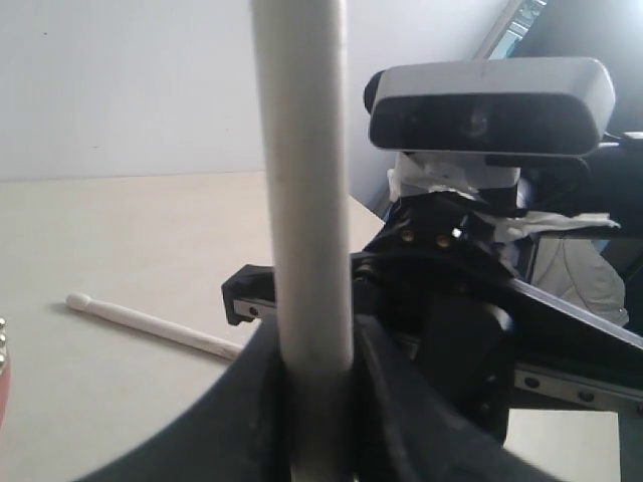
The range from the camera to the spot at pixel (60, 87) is 0.519 meters.
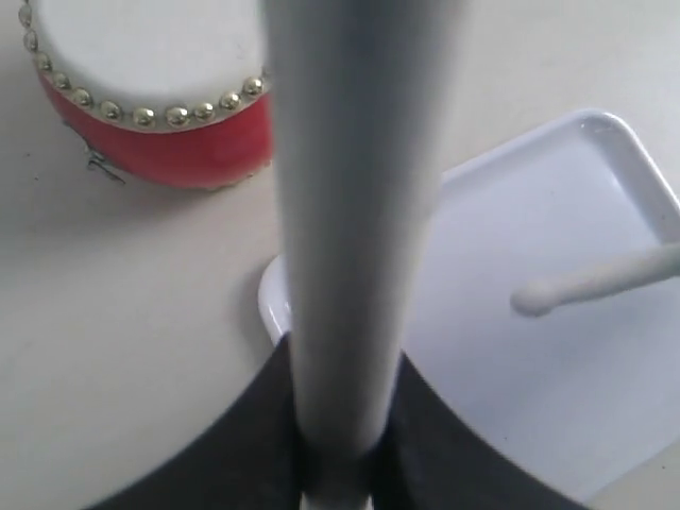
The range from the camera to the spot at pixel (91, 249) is 0.313 meters.
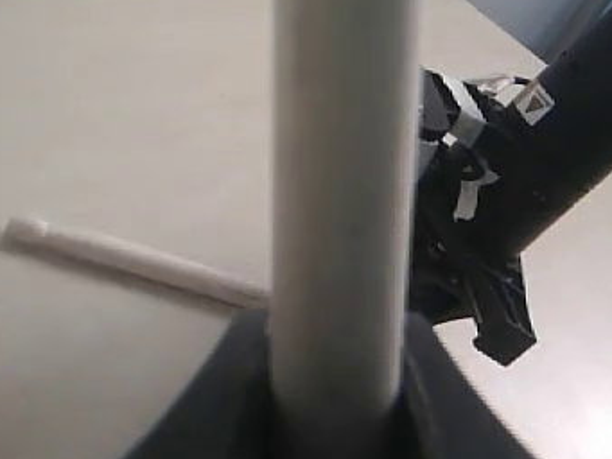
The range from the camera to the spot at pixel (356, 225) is 0.079 meters.
